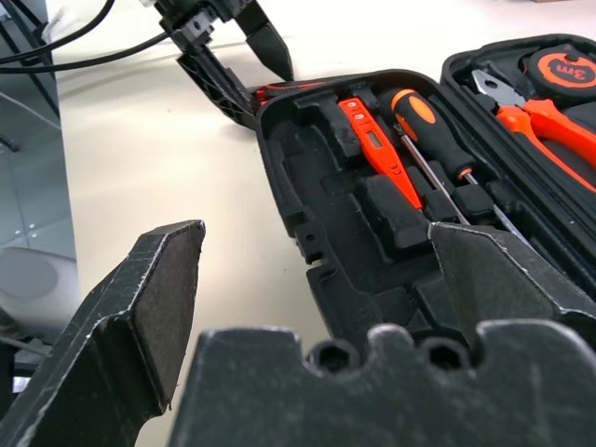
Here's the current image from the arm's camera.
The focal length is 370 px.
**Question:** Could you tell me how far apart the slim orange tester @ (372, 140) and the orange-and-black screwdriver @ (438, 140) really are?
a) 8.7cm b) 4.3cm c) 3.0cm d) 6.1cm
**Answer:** b

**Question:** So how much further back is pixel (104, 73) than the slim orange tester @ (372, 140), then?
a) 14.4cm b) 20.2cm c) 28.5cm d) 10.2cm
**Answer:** d

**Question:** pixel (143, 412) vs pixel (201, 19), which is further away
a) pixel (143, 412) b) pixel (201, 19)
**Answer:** b

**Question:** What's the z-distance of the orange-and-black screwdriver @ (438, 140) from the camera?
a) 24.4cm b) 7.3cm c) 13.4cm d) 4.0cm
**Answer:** a

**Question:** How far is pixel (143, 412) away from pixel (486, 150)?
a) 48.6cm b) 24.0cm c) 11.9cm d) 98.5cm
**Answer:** b

